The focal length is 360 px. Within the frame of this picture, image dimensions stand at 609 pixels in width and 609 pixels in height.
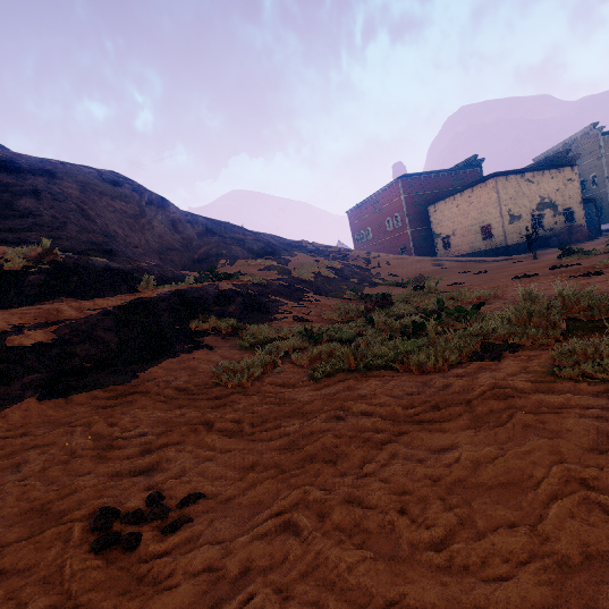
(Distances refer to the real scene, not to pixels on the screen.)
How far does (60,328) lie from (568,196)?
41283 millimetres

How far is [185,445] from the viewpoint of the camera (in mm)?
3289

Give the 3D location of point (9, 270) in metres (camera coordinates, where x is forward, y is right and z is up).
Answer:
(8.40, -6.43, 0.73)

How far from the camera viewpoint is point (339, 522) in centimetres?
179

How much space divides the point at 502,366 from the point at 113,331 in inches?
237

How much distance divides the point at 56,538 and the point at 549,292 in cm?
851

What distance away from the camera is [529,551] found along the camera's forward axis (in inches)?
52.7

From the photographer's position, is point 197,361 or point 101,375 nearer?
point 101,375

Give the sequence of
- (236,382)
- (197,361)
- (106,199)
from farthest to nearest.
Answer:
(106,199)
(197,361)
(236,382)

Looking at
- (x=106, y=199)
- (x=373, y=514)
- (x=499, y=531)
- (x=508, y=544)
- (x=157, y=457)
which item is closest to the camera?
(x=508, y=544)

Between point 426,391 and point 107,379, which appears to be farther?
point 107,379

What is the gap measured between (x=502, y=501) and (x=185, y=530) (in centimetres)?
167

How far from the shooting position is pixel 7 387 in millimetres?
4741

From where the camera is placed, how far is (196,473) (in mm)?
2677

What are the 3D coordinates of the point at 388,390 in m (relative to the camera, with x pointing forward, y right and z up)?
(3.50, 0.83, -0.85)

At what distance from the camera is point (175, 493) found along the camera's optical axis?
8.02 ft

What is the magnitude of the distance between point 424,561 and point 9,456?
3.91 metres

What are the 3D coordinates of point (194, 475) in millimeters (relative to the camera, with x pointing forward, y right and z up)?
(2652, -783, -1238)

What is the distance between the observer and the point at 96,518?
218 centimetres

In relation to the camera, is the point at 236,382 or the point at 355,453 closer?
the point at 355,453

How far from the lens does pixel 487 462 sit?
1986 mm

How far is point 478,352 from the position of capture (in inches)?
154

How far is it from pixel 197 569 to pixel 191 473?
104 centimetres
